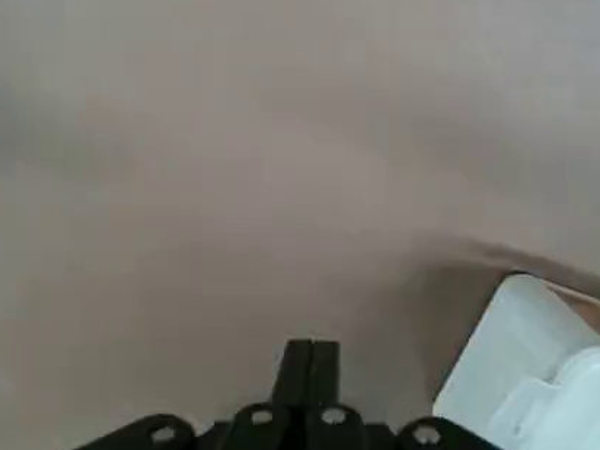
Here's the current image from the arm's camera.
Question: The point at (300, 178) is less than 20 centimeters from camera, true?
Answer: no

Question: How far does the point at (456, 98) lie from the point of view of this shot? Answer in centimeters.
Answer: 33.8

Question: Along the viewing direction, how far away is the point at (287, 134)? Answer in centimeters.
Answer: 34.1

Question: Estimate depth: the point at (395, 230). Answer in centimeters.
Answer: 37.0

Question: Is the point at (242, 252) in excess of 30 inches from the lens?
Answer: no

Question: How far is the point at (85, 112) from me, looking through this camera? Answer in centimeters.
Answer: 33.0

